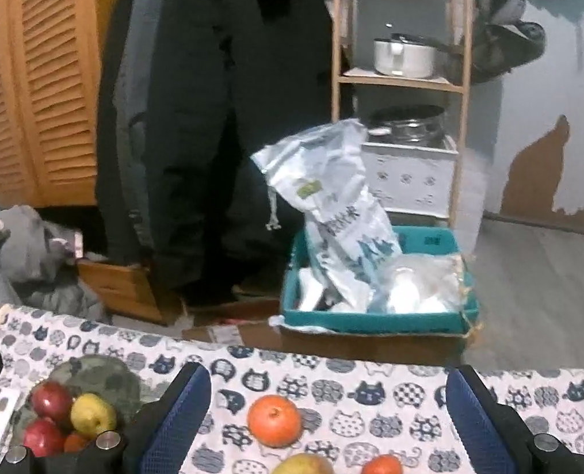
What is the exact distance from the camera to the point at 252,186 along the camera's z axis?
697 mm

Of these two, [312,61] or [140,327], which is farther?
[140,327]

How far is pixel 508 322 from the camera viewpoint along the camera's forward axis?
0.972 metres

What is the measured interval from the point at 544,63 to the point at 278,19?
3.893ft

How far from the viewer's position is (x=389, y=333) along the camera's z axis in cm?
57.4

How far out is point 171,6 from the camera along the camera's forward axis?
547mm

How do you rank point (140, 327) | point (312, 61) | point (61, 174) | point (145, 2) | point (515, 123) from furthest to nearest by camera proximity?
point (515, 123), point (140, 327), point (61, 174), point (312, 61), point (145, 2)

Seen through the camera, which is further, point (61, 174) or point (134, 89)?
point (61, 174)

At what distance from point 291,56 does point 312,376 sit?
0.630m

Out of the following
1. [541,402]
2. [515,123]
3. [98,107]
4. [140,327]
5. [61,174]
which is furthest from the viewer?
[515,123]

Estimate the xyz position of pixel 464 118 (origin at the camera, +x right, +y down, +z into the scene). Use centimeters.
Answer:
(36.5, -26.9, 67.8)

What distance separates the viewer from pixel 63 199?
0.898 meters

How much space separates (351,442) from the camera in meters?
0.366

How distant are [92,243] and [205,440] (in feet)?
3.151

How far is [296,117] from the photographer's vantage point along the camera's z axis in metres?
0.695

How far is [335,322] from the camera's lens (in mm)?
580

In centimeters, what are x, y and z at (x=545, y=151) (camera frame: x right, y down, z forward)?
(113.9, -43.1, 129.4)

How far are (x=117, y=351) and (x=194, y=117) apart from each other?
42.1cm

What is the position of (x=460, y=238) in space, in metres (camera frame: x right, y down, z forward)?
(0.587, -0.005, 1.147)

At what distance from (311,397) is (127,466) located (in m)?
0.390

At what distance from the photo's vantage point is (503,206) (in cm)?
149.4

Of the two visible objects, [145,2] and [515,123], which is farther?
[515,123]

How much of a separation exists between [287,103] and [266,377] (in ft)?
1.666
